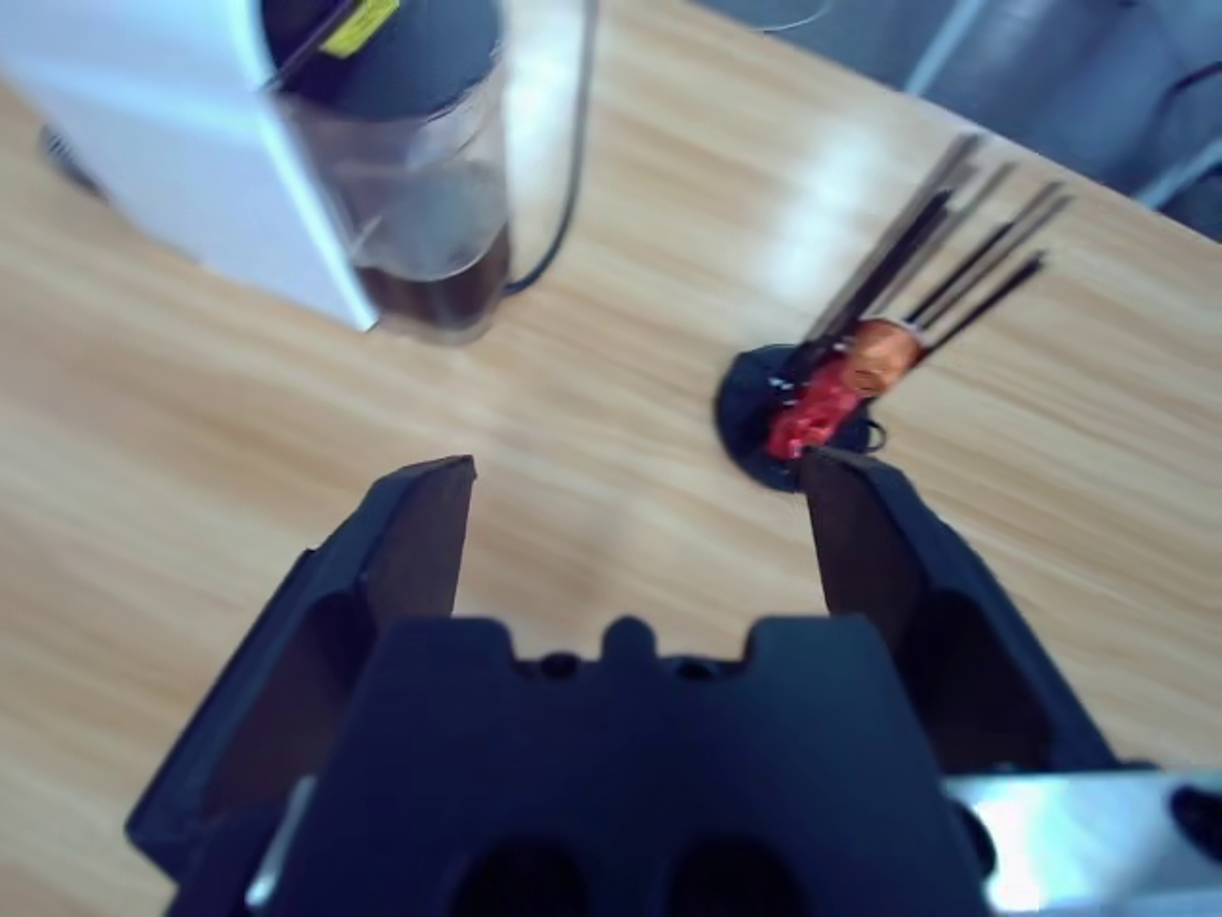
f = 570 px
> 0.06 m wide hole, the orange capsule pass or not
yep
